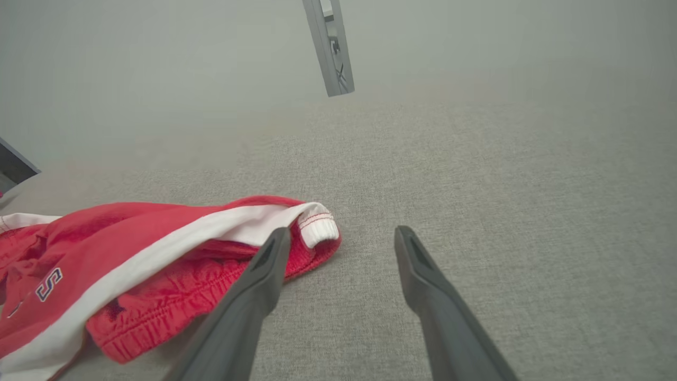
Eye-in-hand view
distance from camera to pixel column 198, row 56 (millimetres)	601
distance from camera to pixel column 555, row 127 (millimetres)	224
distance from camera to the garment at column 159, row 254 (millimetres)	140
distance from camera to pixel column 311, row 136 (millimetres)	295
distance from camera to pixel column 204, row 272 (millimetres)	153
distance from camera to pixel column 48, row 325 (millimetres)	158
